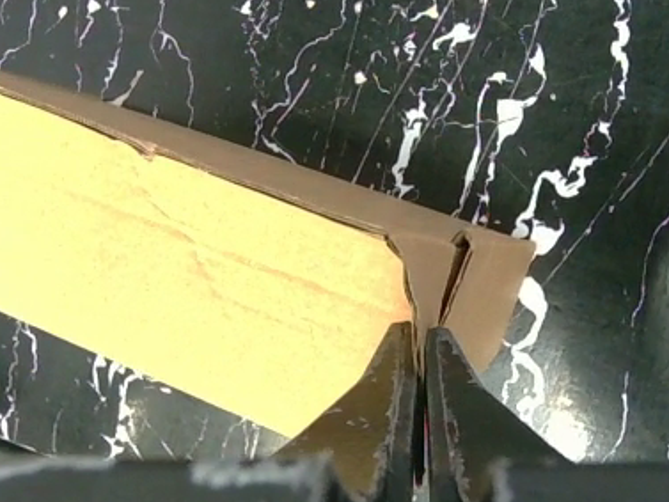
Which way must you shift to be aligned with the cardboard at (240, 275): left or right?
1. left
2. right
1

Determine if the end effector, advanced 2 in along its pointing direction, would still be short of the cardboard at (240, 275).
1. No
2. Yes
1

